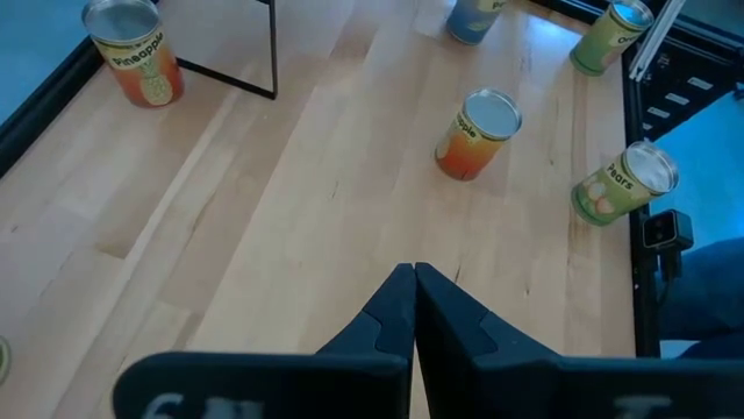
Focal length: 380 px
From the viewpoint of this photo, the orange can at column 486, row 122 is 16 in away.
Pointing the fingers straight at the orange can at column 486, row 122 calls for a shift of 4 in right and 0 in up.
